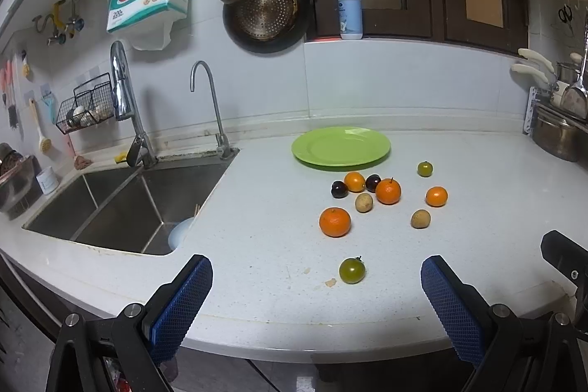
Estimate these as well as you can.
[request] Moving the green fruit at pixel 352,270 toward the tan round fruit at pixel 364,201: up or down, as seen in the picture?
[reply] Up.
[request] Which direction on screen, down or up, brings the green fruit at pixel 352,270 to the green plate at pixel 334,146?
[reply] Up.
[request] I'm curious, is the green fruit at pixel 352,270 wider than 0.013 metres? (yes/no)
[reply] Yes.
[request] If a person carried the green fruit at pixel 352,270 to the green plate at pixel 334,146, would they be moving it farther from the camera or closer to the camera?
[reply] Farther.
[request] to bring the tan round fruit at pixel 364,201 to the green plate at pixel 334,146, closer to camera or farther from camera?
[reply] Farther.
